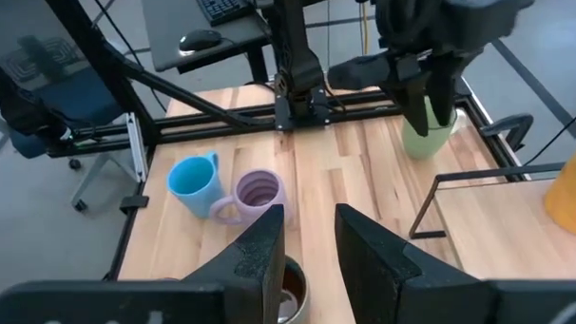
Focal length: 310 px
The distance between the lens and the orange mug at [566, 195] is 33.5 cm.
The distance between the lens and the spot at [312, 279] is 50.2 cm.
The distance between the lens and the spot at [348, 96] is 75.3 cm.
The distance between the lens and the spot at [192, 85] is 212.9 cm.
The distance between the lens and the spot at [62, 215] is 168.2 cm.
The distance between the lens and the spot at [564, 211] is 34.6 cm.
